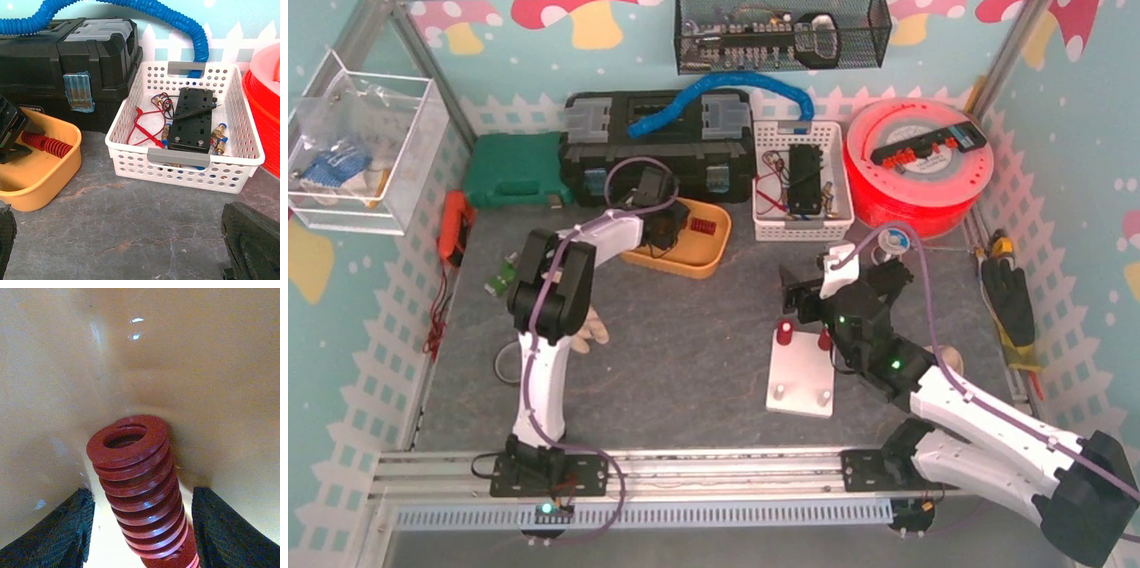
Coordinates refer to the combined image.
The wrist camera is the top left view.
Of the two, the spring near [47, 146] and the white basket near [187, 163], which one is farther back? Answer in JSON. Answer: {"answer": "spring"}
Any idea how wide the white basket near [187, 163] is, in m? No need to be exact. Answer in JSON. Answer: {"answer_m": 0.20}
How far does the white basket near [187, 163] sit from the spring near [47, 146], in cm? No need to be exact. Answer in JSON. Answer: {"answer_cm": 25}
